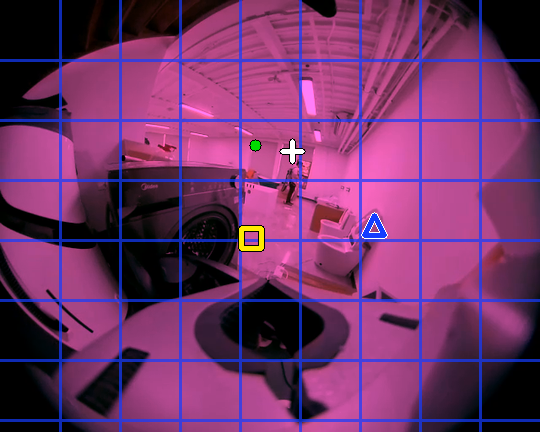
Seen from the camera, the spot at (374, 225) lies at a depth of 4.1 ft.
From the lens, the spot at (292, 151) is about 16.8 ft away.
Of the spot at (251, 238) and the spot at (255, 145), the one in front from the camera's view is the spot at (251, 238).
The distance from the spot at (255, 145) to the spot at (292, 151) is 5.5 ft.
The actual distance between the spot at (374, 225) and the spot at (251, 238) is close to 5.9 ft.
